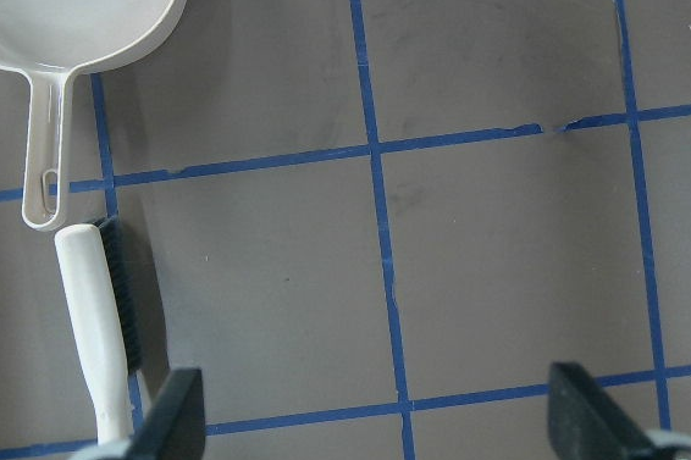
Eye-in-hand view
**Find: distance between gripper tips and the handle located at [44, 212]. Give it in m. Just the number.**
0.396

